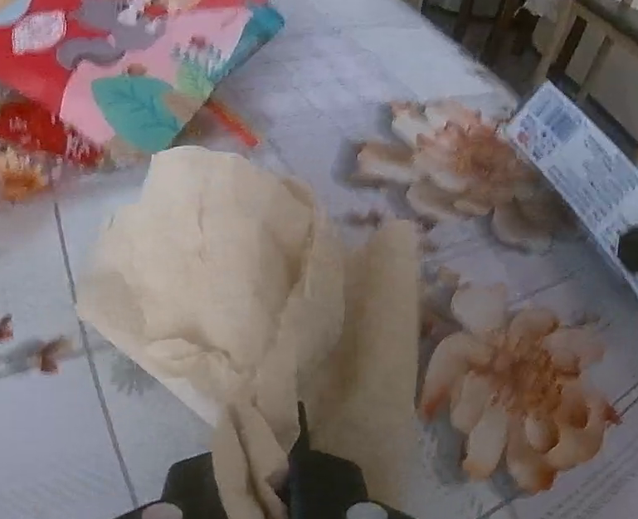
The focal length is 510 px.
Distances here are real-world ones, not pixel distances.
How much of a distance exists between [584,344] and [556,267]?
41mm

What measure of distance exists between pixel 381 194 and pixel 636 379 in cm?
14.1

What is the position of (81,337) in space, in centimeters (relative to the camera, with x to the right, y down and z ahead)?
(-7.7, 2.5, 15.3)

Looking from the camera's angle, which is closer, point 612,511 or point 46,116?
point 612,511

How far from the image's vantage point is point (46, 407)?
13.4 cm

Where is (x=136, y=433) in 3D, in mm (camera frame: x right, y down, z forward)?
(-53, 50, 136)

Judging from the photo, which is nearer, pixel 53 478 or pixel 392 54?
pixel 53 478

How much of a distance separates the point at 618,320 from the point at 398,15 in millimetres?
296

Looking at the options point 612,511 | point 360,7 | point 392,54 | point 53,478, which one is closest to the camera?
point 53,478

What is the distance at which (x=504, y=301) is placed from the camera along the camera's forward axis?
199 millimetres

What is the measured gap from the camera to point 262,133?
24.3 centimetres

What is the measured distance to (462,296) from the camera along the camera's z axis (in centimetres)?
19.6

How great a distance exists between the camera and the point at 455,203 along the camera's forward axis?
0.234m

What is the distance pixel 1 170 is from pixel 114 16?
92 mm

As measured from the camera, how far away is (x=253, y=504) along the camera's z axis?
82mm

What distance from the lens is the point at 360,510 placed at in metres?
0.078

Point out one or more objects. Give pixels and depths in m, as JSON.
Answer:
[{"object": "crumpled beige paper towel", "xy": [230, 281], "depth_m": 0.127}]

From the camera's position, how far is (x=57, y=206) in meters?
0.188
